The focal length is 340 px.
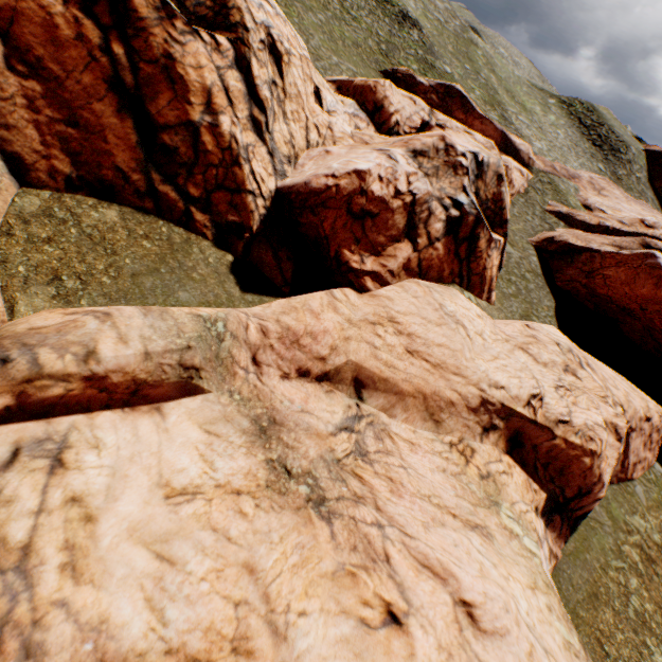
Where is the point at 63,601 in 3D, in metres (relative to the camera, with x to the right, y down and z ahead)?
(-4.90, 4.94, 6.20)

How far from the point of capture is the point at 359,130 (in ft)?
76.2

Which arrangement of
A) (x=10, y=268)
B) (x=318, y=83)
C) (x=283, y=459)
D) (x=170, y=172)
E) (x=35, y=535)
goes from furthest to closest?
(x=318, y=83), (x=170, y=172), (x=10, y=268), (x=283, y=459), (x=35, y=535)

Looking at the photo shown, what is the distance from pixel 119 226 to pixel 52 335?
6.14 m

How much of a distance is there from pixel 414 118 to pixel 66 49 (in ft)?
71.8

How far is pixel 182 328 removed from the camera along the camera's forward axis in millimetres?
10584

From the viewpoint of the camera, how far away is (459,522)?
9.30 metres

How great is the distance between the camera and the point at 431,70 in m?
38.0

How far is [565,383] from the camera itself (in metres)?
15.8

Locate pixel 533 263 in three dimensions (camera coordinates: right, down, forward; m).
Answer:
(16.19, -5.42, 27.21)

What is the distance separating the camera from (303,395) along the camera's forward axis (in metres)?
12.0

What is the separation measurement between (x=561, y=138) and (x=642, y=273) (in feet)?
116

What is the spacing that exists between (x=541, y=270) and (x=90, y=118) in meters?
29.8

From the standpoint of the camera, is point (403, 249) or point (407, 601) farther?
point (403, 249)

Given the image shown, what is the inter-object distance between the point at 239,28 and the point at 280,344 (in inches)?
543

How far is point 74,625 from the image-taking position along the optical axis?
603cm

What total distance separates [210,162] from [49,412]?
10.8 meters

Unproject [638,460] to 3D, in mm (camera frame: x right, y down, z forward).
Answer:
(17006, 7170, 18927)

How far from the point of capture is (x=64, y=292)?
1105cm

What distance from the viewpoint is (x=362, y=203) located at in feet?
49.7

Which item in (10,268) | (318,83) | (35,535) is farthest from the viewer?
(318,83)

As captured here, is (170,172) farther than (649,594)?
No

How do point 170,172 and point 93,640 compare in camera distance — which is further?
point 170,172
